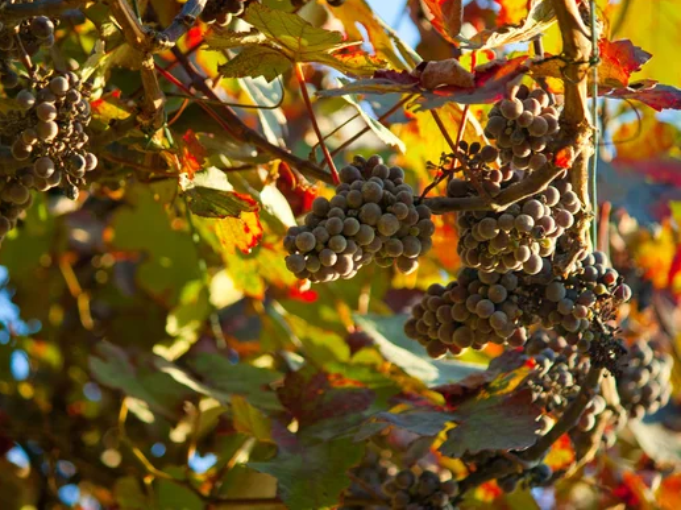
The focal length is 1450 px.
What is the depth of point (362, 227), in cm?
81.0
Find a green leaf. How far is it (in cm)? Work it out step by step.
Pixel: (289, 46)
Opposite edges: (208, 38), (382, 62)
Apparent size = √((382 − 208)² + (62 − 38)²) = 176 px
Actual size ≈ 10.5 cm
Depth = focal length × actual size / apparent size = 1450 × 10.5 / 176 = 86.5 cm
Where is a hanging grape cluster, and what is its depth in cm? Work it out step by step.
Pixel: (518, 307)
Opposite edges: (405, 326), (628, 289)
Apparent size = √((628 − 405)² + (326 − 289)²) = 226 px
Actual size ≈ 13.7 cm
Depth = focal length × actual size / apparent size = 1450 × 13.7 / 226 = 87.9 cm
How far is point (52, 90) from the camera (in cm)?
82.8
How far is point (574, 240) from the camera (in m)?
0.852
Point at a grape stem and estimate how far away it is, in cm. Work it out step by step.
Pixel: (248, 132)
Opposite edges: (173, 53), (329, 182)
Apparent size = √((329 − 173)² + (182 − 53)²) = 202 px
Actual size ≈ 13.7 cm
Depth = focal length × actual size / apparent size = 1450 × 13.7 / 202 = 98.3 cm
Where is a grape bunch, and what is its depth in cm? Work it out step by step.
Pixel: (361, 226)
Opposite edges: (286, 261), (422, 204)
Apparent size = √((422 − 286)² + (261 − 204)²) = 147 px
Actual size ≈ 8.3 cm
Depth = focal length × actual size / apparent size = 1450 × 8.3 / 147 = 81.9 cm
